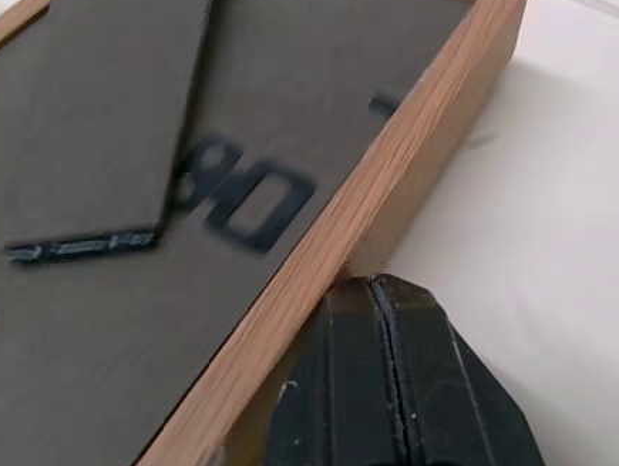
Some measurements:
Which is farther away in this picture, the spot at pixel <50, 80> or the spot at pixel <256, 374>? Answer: the spot at pixel <50, 80>
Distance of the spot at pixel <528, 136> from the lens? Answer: approx. 13.4 centimetres
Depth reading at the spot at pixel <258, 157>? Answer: approx. 11.3 centimetres
